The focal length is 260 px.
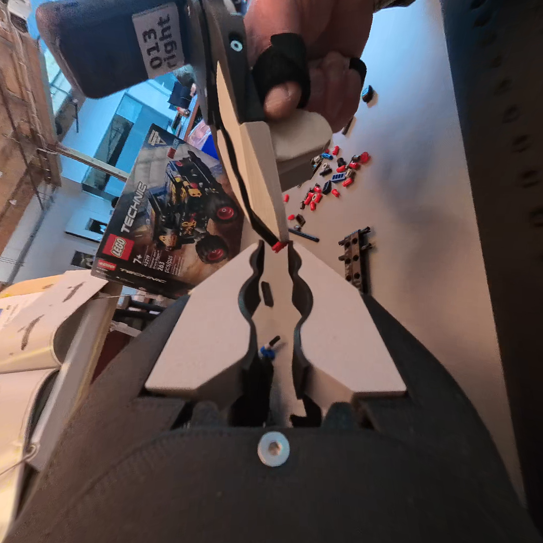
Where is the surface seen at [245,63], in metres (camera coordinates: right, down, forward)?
(-0.013, -0.106, 0.129)

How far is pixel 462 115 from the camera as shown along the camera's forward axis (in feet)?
0.545

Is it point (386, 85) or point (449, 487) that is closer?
point (449, 487)

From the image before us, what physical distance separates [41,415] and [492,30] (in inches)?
20.53

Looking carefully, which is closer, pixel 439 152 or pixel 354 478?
pixel 354 478

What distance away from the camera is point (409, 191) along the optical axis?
0.641 feet

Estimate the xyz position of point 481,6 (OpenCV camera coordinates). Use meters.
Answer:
(0.143, -0.181, 0.170)

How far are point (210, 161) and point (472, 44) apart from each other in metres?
0.402

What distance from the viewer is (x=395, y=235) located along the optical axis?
0.640ft

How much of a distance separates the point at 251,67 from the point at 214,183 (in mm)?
335

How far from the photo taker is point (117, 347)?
1207 millimetres

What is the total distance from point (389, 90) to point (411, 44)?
4.5 cm

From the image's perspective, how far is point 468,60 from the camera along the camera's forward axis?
16.8 cm

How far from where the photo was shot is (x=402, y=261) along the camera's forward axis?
0.599 feet

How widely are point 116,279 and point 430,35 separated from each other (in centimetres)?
45.0

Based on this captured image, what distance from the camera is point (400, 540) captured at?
39 millimetres

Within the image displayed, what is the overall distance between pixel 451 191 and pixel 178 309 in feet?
0.605

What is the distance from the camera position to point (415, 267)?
17.3 cm

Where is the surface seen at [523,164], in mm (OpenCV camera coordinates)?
(124, -53, 123)

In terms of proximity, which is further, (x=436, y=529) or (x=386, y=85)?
(x=386, y=85)

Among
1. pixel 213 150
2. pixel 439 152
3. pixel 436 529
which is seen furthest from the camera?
pixel 213 150

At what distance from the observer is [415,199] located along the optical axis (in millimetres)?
189

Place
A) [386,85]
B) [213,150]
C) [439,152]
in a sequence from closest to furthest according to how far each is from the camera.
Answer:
[439,152]
[386,85]
[213,150]
